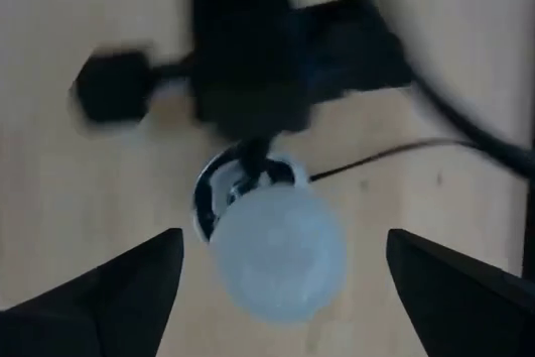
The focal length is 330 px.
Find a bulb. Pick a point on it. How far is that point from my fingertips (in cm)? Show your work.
Where the fingertips would meet: at (283, 239), depth ~ 10.9 cm
Bulb: at (277, 246), depth ~ 13.3 cm
Forward = object depth - fingertip depth = 13.3 - 10.9 = 2.4 cm
Right of the fingertips ~ 0.0 cm
Down from the fingertips ~ 0.7 cm
Distance = sqrt(forward**2 + right**2 + down**2) = sqrt(2.4**2 + 0.0**2 + 0.7**2) = 2.5 cm
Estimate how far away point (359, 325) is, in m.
0.300
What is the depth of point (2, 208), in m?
0.257
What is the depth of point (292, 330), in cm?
29.4
